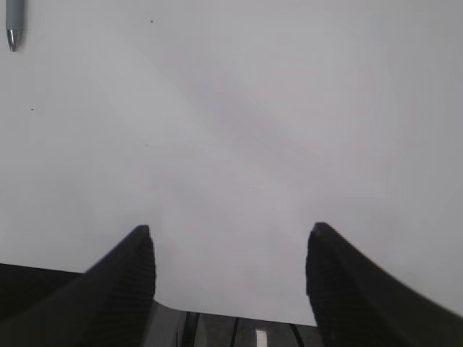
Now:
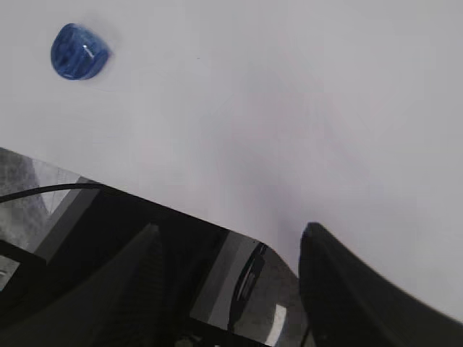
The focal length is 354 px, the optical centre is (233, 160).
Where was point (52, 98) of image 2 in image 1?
out of view
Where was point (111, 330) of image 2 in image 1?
on the gripper
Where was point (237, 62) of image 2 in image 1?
[52, 114]
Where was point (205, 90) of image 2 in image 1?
[27, 145]
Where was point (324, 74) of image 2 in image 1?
[135, 111]
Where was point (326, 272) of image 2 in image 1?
on the gripper
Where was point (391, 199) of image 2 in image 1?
[223, 211]
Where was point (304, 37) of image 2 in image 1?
[108, 82]
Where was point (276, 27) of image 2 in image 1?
[81, 77]
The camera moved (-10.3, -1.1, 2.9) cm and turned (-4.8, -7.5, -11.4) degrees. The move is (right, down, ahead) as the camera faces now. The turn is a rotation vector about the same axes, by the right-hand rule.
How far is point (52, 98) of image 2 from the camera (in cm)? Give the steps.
Match in image 1: out of view, so can't triangulate
Depth ~ 31.1 cm
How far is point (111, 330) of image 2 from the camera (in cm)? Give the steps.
Match in image 1: it moves with the camera, so can't triangulate
Depth ~ 7.2 cm
